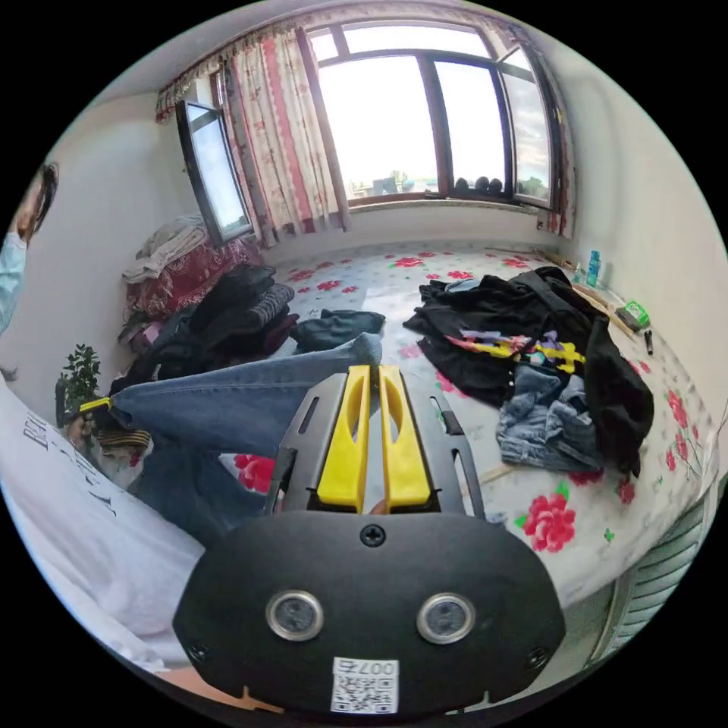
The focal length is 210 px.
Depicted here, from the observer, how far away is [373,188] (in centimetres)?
147.8

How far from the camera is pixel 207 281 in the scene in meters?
1.30

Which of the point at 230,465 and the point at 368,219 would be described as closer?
the point at 230,465

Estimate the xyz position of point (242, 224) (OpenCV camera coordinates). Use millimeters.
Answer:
(-1219, -1441, 1583)

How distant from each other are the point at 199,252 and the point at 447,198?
2.08 metres

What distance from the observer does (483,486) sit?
37.4 cm

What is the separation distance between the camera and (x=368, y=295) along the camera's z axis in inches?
41.91

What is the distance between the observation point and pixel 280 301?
781mm

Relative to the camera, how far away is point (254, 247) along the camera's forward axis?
168.4cm

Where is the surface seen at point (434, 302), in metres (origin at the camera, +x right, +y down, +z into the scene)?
(0.293, -0.302, 0.875)

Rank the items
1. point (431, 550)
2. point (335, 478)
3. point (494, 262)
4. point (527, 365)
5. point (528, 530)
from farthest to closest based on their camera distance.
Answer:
point (494, 262), point (527, 365), point (528, 530), point (335, 478), point (431, 550)

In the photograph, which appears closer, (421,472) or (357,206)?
(421,472)

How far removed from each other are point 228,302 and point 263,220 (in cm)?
141.2

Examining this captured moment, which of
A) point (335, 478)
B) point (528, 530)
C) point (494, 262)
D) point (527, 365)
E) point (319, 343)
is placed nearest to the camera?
point (335, 478)

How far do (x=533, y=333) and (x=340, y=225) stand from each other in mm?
1650

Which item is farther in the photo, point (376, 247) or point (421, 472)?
point (376, 247)

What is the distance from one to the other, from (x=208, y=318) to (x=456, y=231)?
184.8cm

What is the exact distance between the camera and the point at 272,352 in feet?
2.71

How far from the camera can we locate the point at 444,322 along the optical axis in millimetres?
717

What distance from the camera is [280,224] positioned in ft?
4.95

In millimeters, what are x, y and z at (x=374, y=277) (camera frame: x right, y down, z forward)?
(45, -577, 1232)

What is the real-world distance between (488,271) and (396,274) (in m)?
0.59

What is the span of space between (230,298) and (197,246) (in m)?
1.19
